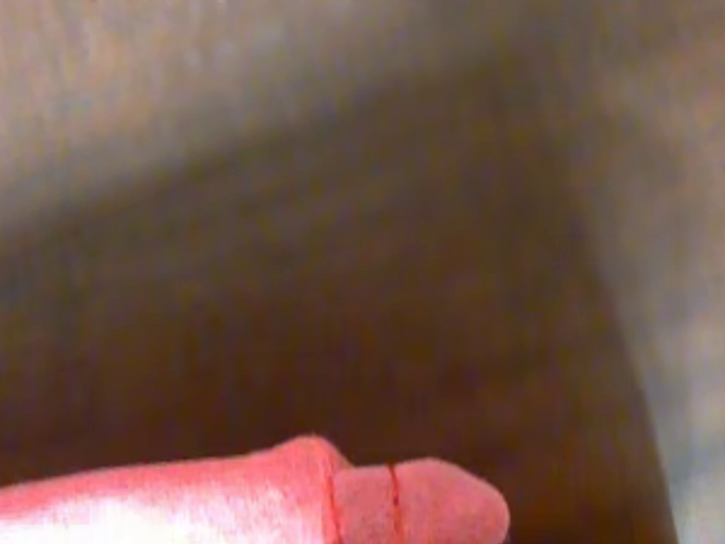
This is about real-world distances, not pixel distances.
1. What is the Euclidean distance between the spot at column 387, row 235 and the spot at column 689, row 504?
about 9 centimeters
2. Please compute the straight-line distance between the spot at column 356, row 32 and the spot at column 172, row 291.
about 7 centimeters
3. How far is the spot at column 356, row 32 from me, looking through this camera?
about 16 centimeters
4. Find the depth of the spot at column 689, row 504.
about 17 centimeters
